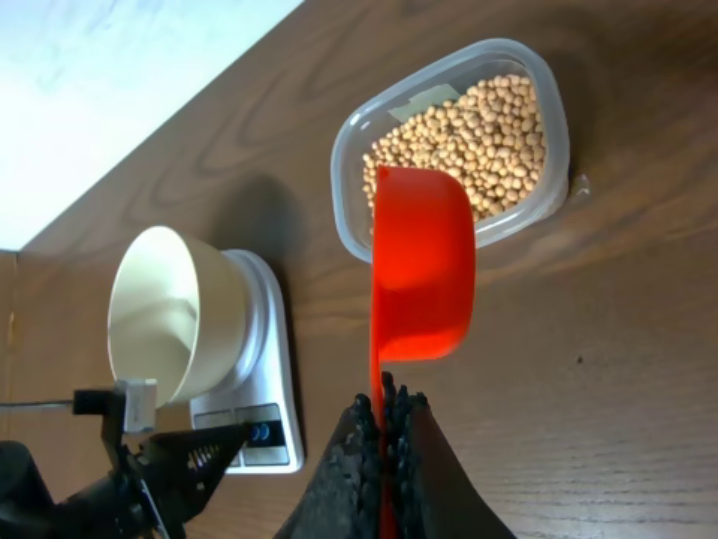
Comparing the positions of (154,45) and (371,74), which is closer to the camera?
(371,74)

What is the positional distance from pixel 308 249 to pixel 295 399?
14.1 cm

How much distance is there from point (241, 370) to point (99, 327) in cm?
41.9

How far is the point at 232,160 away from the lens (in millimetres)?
566

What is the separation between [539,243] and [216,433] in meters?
0.321

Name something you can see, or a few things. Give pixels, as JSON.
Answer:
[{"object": "red scoop", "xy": [421, 270]}]

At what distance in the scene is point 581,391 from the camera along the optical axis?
293 mm

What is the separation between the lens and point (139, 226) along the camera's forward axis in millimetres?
703

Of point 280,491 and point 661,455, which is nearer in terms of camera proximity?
point 661,455

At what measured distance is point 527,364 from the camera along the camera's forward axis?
0.317m

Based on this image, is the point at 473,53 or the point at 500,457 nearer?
the point at 473,53

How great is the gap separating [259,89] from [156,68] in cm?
14.0

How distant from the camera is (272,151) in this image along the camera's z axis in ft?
1.704

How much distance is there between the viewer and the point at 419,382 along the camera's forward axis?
369mm

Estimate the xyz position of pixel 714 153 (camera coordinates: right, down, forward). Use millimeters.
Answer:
(197, -64, 261)

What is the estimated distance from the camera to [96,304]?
0.770 meters

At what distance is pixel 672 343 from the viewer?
0.868 feet

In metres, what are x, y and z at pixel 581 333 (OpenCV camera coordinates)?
(0.138, 0.039, 0.297)
